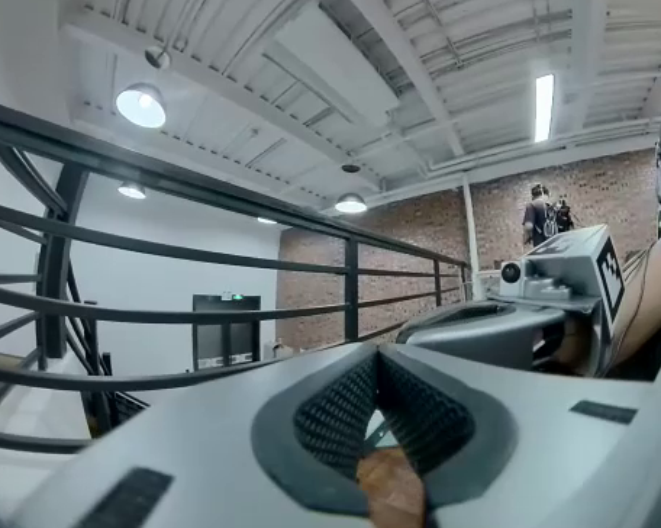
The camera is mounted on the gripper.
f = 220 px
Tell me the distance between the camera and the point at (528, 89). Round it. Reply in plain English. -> That's 161 centimetres.
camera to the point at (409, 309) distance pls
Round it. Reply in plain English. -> 440 centimetres.
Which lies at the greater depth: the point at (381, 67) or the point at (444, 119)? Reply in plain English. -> the point at (444, 119)
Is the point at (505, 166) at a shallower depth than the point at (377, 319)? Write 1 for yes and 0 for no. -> 1
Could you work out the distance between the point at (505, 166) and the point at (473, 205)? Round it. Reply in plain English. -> Just about 102 centimetres.
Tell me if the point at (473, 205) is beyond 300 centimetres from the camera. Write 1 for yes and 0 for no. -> 1
